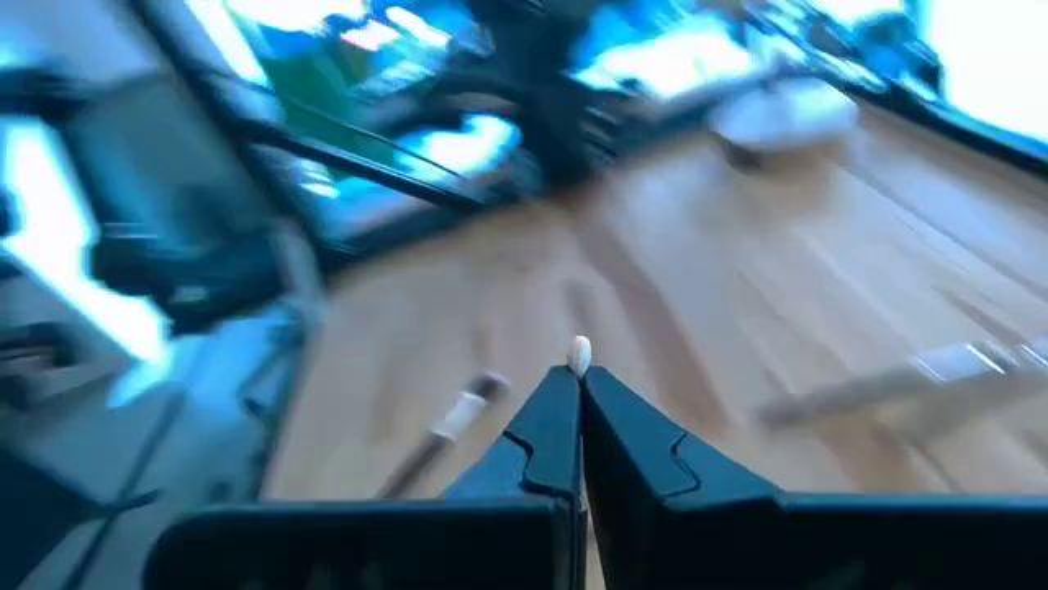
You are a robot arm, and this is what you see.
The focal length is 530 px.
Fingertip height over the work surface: 9.8 in
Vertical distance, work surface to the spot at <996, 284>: 0.0 in
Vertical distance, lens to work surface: 13.0 in
